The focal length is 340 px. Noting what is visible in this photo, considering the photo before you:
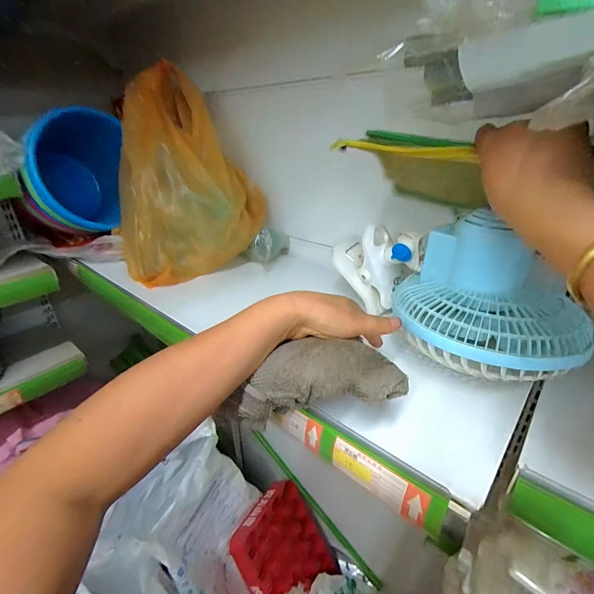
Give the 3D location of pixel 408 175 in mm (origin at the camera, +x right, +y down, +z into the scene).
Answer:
(161, -175, 486)

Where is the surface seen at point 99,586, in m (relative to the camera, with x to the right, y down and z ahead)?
(-0.599, 0.876, 1.017)

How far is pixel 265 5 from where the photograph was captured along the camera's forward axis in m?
1.013

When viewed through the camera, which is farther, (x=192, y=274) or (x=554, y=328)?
(x=192, y=274)

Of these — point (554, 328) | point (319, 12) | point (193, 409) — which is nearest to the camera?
point (193, 409)

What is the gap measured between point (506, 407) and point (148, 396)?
34.8 centimetres

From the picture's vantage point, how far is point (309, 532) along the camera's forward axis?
1.185 metres

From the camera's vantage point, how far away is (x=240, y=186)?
663 millimetres

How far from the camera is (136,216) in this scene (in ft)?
2.020

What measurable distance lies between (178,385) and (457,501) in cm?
23.9

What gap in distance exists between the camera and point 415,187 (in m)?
0.495

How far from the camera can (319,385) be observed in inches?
11.44

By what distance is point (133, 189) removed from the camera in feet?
1.923

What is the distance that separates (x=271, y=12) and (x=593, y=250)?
118.0cm

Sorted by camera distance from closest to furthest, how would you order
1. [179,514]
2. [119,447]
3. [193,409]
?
[119,447] < [193,409] < [179,514]

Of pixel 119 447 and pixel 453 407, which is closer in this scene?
pixel 119 447

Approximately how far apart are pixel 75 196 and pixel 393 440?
79.3 cm

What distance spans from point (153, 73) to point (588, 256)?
2.361ft

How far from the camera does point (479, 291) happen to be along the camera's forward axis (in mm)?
373

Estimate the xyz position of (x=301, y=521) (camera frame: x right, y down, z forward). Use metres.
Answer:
(0.014, 0.763, 1.143)

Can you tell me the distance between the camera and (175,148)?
0.572m

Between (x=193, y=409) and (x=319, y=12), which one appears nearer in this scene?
(x=193, y=409)

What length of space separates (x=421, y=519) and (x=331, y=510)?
1111mm
